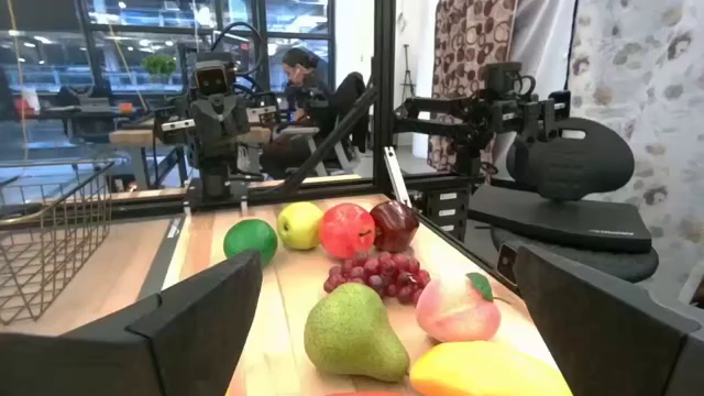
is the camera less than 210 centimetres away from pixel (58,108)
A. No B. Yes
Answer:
A
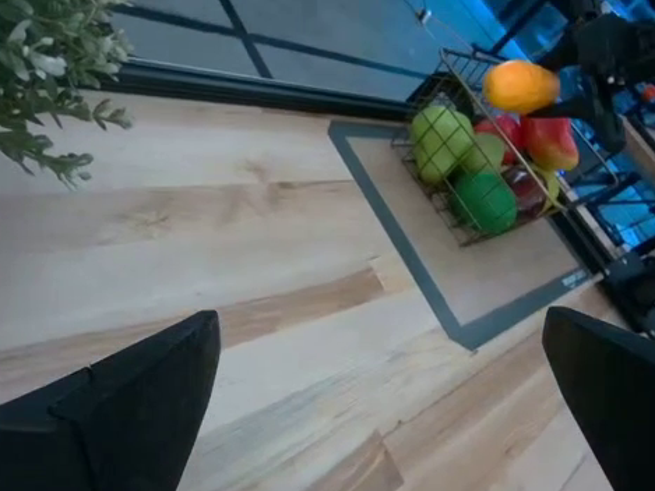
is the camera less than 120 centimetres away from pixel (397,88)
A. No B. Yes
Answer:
A
